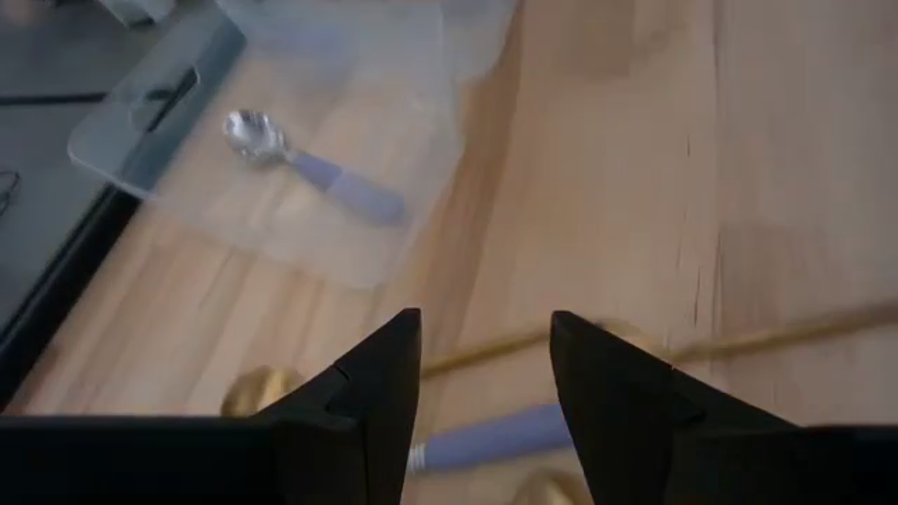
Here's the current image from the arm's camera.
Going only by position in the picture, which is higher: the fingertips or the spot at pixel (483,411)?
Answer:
The fingertips.
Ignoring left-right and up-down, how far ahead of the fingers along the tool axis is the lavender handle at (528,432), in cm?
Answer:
5.4 cm.
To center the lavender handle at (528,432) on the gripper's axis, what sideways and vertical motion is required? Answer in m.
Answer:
0.021 m right and 0.076 m down.
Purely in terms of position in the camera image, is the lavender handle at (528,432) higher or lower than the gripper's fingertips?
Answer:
Lower.
